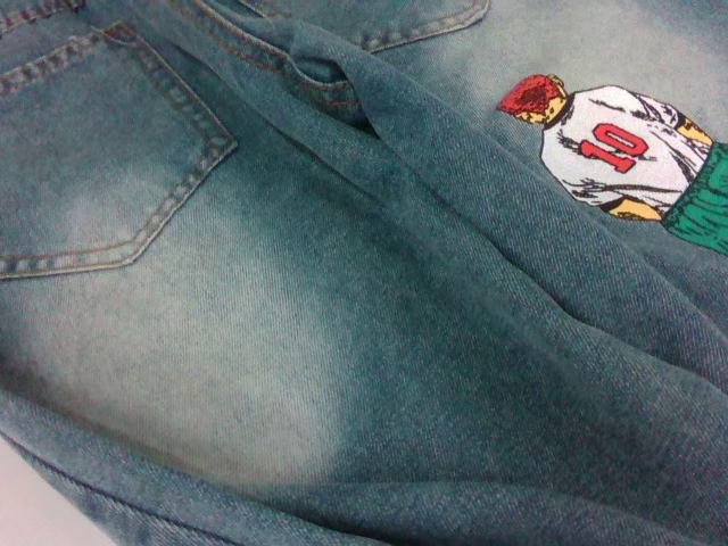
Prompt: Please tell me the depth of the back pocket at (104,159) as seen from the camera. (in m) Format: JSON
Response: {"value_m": 0.308}

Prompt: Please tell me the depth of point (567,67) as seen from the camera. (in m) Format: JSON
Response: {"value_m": 0.322}

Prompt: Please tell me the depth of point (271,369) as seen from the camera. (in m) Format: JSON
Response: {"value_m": 0.253}

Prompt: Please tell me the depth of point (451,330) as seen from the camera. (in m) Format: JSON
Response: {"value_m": 0.252}

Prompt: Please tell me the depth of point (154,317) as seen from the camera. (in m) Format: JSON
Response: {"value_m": 0.269}

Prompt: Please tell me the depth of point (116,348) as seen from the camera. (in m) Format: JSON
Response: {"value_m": 0.264}

